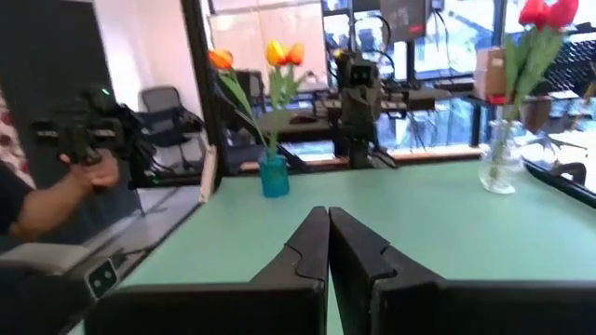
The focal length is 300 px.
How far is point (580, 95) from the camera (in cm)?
195.5
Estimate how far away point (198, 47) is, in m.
0.696
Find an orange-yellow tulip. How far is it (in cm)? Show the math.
Location: (220, 56)
Edges: (209, 59), (233, 59)
Size in pixels = 233 - 209 = 24 px
True size: about 4.0 cm
Distance from the camera = focal length * true size / size in pixels = 300 * 4.0 / 24 = 50.0 cm
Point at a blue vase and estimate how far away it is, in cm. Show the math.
Location: (272, 163)
Edges: (271, 156), (276, 196)
Size in pixels = sqrt((276 - 271)^2 + (196 - 156)^2) = 40 px
True size: about 9.1 cm
Distance from the camera = focal length * true size / size in pixels = 300 * 9.1 / 40 = 68.2 cm
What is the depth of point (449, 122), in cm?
283.3
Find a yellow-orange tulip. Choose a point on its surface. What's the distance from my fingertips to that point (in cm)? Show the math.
Where the fingertips would meet: at (333, 219), depth: about 10.9 cm
Yellow-orange tulip: at (276, 50), depth: about 55.3 cm
Forward = object depth - fingertip depth = 55.3 - 10.9 = 44.4 cm
Right of the fingertips: about -6.2 cm
Down from the fingertips: about -23.3 cm
Distance = sqrt(forward^2 + right^2 + down^2) = sqrt(44.4^2 + (-6.2)^2 + (-23.3)^2) = 50.5 cm
